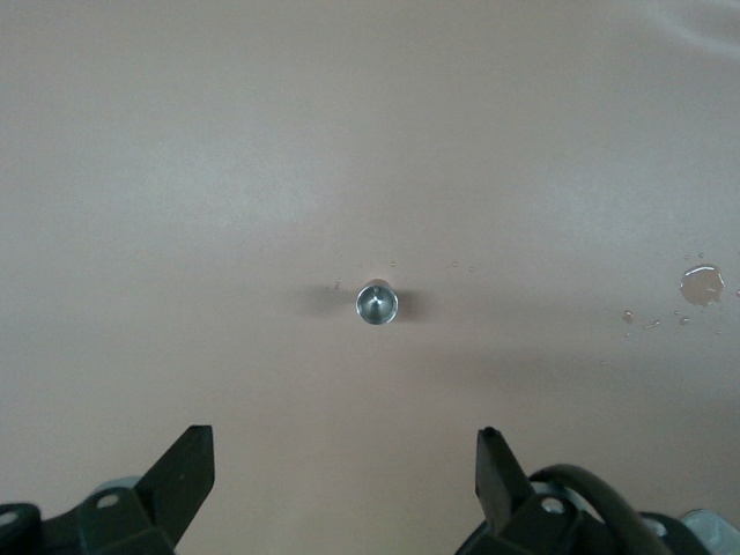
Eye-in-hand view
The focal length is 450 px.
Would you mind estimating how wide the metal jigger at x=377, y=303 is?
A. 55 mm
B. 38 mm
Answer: A. 55 mm
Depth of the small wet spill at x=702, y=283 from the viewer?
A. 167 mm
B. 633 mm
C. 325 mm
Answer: B. 633 mm
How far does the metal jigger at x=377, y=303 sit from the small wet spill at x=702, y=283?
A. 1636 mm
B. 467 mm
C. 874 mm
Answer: B. 467 mm
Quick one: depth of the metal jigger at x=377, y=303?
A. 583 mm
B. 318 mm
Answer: A. 583 mm
